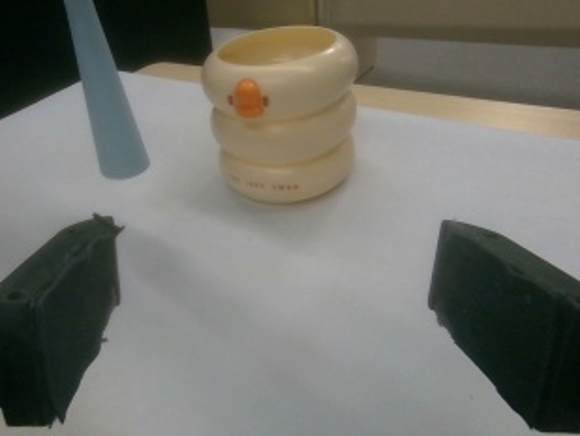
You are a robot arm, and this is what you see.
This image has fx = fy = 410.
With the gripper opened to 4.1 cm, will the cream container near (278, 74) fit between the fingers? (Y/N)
N.

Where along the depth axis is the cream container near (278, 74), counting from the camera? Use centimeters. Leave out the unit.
23.7

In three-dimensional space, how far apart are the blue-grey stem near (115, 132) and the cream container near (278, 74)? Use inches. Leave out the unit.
3.9

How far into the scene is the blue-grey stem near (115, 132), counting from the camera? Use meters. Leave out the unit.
0.231

